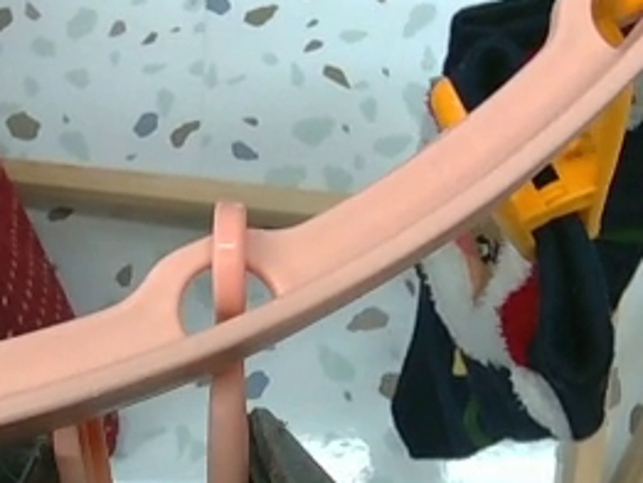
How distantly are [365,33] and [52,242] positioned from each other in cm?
20.5

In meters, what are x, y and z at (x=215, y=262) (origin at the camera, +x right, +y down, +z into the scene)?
(-0.011, 0.002, 0.096)

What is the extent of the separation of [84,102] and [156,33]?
5.7 centimetres

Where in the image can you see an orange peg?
(545,200)

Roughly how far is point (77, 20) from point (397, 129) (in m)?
0.194

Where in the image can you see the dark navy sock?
[513,326]

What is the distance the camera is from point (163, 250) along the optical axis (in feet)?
1.676

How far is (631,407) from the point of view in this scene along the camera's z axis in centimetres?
48.3

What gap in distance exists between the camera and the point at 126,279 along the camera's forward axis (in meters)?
0.506

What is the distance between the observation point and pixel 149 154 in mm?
529

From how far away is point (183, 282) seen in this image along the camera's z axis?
9.7 centimetres

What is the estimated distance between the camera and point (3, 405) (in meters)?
0.088

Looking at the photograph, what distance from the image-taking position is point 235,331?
92mm

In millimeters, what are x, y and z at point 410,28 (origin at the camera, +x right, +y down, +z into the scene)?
(45, -114, 548)

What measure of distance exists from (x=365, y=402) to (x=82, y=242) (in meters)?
0.172

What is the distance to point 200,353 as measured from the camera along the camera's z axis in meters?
0.091
